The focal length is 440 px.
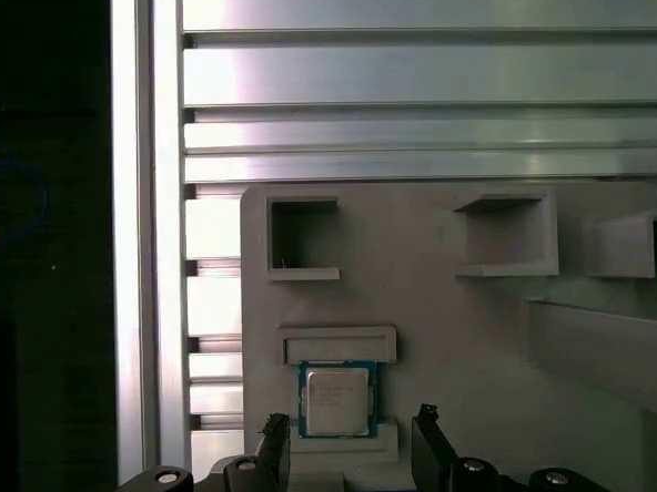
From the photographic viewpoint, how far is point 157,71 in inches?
9.18

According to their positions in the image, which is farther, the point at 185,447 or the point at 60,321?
the point at 60,321

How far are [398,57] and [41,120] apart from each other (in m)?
1.156

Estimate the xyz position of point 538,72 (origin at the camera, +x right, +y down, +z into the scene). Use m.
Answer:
(0.113, -0.094, 0.239)

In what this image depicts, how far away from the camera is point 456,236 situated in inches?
8.89

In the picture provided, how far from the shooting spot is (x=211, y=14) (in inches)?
9.24

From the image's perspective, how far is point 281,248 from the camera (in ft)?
0.678

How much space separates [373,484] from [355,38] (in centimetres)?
23.4

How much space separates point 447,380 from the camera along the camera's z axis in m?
0.222

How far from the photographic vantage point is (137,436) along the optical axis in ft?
0.731

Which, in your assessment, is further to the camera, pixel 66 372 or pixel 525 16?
pixel 66 372

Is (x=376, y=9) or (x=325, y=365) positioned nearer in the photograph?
(x=325, y=365)

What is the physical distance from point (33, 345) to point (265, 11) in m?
1.131

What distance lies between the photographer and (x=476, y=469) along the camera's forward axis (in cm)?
11.0

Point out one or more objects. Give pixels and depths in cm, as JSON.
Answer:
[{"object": "cpu", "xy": [337, 400], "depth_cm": 20.6}]

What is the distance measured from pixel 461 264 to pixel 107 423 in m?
1.115

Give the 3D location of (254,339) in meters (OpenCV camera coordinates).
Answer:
(-0.037, 0.047, 0.221)

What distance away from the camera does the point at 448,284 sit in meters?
0.224
